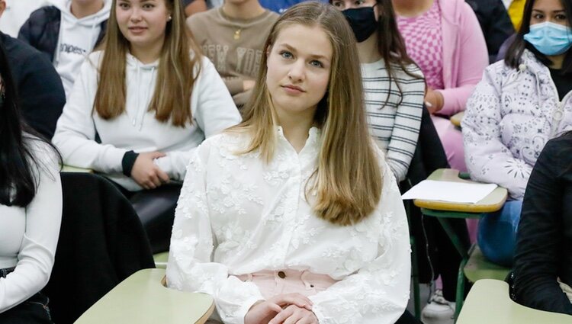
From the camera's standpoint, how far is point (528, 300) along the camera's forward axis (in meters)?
2.04

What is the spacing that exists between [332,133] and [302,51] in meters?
0.21

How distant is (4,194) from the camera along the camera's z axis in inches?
81.5

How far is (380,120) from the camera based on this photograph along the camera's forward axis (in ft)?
10.2

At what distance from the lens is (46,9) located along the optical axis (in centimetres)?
381

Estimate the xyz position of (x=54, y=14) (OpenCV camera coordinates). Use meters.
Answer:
(-0.98, -0.62, 3.80)

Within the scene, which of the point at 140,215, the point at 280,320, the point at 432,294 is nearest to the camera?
the point at 280,320

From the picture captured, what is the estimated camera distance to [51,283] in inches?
86.3

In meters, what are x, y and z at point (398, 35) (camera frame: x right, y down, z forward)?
(0.39, -0.44, 3.14)

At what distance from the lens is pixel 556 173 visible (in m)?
2.08

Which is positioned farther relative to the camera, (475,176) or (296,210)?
(475,176)

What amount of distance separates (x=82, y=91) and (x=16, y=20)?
123 centimetres

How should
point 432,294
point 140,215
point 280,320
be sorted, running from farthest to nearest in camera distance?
point 432,294 > point 140,215 > point 280,320

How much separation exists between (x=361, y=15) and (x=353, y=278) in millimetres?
1261

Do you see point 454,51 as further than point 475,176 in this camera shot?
Yes

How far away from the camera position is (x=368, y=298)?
80.0 inches

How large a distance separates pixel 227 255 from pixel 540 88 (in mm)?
1379

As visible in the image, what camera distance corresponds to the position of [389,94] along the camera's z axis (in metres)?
3.09

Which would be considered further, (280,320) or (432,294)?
(432,294)

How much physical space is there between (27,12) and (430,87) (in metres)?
1.86

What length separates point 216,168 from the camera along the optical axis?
82.4 inches

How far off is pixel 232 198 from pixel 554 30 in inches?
56.3

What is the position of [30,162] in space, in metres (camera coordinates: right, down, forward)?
(-0.61, 0.00, 2.13)
